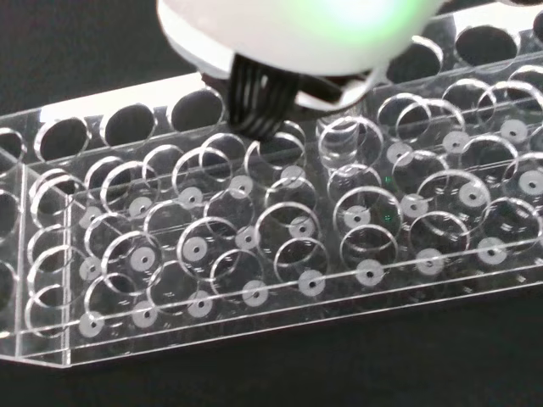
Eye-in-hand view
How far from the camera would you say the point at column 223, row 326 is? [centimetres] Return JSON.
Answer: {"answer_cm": 22}
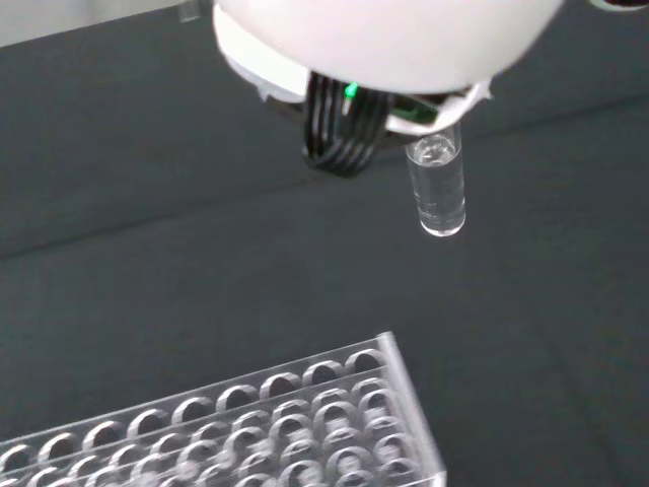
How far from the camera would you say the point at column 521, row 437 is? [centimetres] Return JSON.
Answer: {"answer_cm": 37}
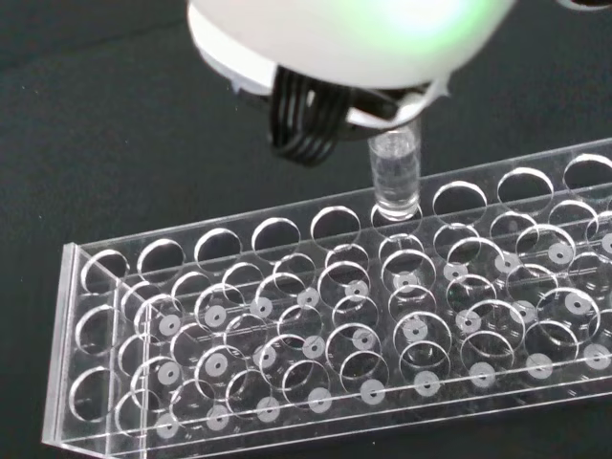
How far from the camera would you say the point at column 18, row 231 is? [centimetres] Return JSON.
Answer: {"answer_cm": 34}
